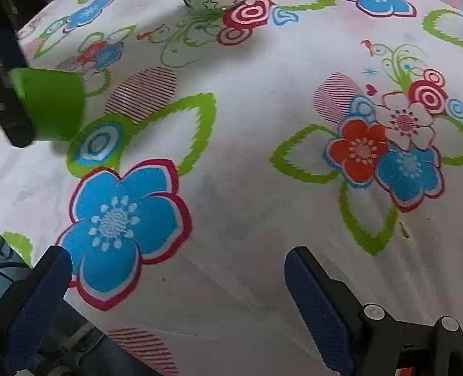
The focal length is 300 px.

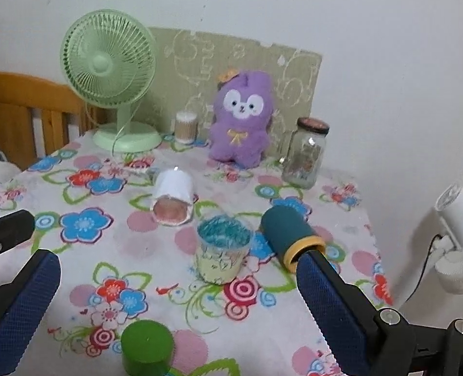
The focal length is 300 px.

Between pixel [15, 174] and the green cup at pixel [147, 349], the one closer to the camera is the green cup at pixel [147, 349].
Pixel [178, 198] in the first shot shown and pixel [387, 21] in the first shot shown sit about nine inches from each other.
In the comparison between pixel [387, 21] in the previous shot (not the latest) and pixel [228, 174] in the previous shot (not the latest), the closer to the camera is pixel [228, 174] in the previous shot (not the latest).
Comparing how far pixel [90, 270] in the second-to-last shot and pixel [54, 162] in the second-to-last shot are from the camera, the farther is pixel [54, 162] in the second-to-last shot.
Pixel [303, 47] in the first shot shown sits eight inches from the camera.
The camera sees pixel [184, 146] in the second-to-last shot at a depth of seven inches.
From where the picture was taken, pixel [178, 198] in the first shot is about six inches away.
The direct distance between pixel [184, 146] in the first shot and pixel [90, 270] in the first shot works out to four inches.
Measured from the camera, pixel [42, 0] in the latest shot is twenty-six inches away.
